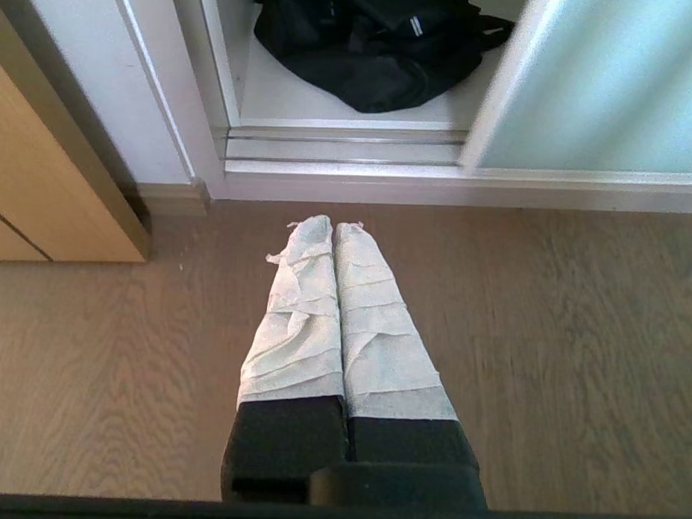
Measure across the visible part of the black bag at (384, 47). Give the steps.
Actual span ≈ 39.1 cm
Opposite edges: (265, 47), (494, 47)
Apparent span = 494 − 265 = 229 px
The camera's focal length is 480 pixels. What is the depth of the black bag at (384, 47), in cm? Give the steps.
Depth = focal length × actual span / apparent span = 480 × 39.1 / 229 = 82.0 cm
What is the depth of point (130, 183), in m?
0.760
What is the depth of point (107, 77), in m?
0.552
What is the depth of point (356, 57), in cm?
72.8
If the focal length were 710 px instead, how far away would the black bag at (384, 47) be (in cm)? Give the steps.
Depth = focal length × actual span / apparent span = 710 × 39.1 / 229 = 121.2 cm
